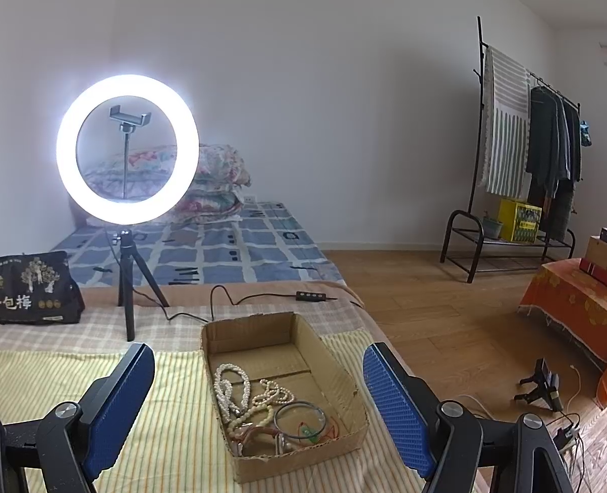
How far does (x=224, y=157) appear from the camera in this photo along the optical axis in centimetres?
118.7

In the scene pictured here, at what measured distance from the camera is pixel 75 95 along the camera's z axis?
97.6cm

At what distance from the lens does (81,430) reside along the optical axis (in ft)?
0.176

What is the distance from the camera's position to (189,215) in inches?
48.98

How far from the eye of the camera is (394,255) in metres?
2.012

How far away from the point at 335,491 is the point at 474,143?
7.684 feet

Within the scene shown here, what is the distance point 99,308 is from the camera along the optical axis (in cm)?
55.7

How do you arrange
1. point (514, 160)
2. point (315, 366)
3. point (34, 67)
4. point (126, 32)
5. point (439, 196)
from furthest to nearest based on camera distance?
point (439, 196)
point (514, 160)
point (126, 32)
point (34, 67)
point (315, 366)

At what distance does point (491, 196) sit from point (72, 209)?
254.3 cm

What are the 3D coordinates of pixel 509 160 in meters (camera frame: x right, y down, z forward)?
(1.362, -0.567, 1.649)

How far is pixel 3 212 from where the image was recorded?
22.80 inches

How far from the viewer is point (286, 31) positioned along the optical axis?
4.834 ft

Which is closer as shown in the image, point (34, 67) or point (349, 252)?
point (34, 67)

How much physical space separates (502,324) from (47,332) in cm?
172.2

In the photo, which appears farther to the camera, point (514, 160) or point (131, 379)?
point (514, 160)

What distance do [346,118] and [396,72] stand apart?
481 millimetres

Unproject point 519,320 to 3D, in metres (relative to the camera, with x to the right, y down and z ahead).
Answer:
(1.159, 0.358, 1.314)

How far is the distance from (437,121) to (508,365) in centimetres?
155.9

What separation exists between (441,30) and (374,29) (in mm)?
556

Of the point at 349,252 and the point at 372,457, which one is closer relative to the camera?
the point at 372,457

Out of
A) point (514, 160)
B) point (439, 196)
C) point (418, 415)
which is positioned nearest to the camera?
point (418, 415)

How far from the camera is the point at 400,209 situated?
2.020 meters

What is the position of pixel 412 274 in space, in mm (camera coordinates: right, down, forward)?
(646, 158, 1751)
